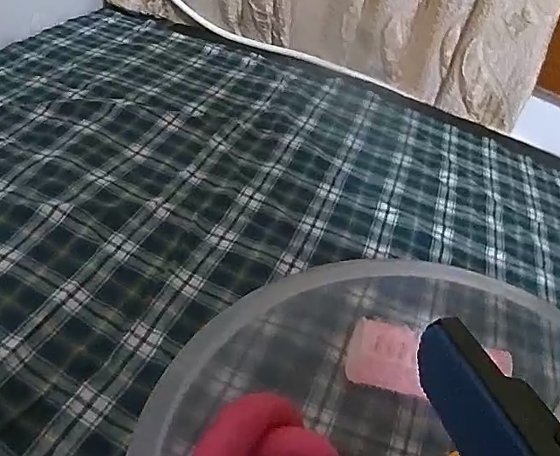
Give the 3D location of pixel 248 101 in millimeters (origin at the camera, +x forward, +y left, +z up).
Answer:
(392, 24, 96)

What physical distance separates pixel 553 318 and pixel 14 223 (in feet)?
0.854

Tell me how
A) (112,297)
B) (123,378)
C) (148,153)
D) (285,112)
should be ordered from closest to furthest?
(123,378), (112,297), (148,153), (285,112)

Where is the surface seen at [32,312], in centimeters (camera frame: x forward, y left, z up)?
(19.4, 9.8, -3.6)

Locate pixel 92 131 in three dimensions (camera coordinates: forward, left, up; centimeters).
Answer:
(30.4, 11.5, 5.8)

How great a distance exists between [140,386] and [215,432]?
5.0 centimetres

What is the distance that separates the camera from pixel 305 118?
0.390m

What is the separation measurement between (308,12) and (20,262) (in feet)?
1.143

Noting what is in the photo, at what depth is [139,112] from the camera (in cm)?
33.5

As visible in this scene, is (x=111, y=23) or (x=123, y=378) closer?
(x=123, y=378)

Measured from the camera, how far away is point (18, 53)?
1.236 feet

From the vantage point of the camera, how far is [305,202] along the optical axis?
1.006 ft

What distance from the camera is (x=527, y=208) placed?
370 mm

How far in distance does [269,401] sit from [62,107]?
249mm

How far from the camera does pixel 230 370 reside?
20.5 cm

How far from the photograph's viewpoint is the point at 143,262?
235 millimetres

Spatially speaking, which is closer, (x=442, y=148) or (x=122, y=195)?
(x=122, y=195)

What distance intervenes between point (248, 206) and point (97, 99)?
138 millimetres

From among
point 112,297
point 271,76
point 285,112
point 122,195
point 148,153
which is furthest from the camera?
point 271,76

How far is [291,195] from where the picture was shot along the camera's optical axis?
308 mm

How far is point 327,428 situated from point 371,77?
36.8 centimetres

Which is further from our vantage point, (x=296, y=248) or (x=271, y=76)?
(x=271, y=76)

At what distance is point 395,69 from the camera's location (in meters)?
0.468
